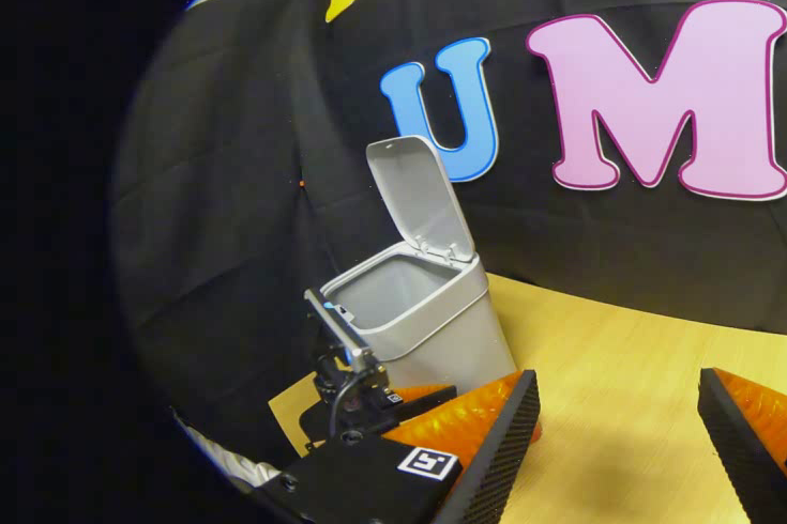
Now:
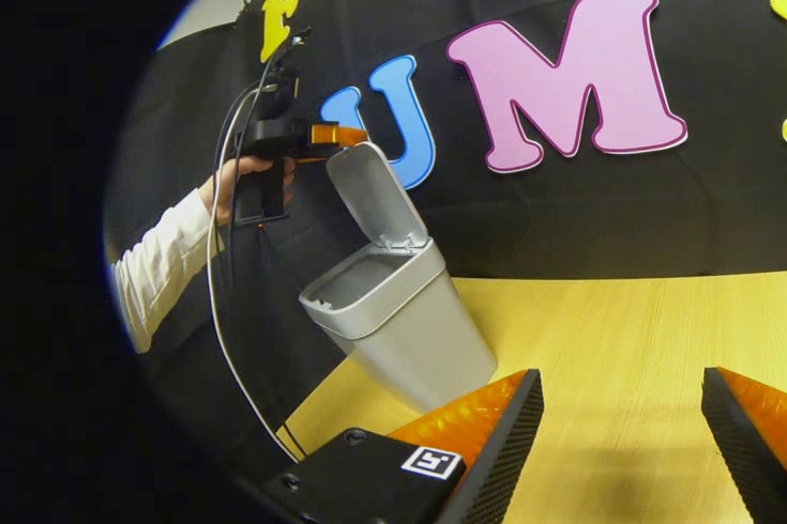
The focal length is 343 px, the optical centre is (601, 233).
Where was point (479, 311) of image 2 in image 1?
[510, 320]
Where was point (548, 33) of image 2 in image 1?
[650, 40]
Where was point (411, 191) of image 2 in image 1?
[463, 190]
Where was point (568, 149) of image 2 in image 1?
[648, 178]
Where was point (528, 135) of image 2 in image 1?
[606, 153]
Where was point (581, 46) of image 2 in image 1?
[688, 63]
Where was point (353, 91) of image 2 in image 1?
[417, 67]
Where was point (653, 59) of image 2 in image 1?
[770, 94]
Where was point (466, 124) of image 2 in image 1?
[537, 126]
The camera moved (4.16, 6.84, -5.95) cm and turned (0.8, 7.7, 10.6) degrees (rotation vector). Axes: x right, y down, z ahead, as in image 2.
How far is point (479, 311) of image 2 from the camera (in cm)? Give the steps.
Match in image 1: (510, 320)
Lens distortion: too large to triangulate
Depth ≈ 75.4 cm
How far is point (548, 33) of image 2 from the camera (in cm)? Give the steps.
Match in image 1: (650, 40)
Lens distortion: too large to triangulate
Depth ≈ 44.4 cm
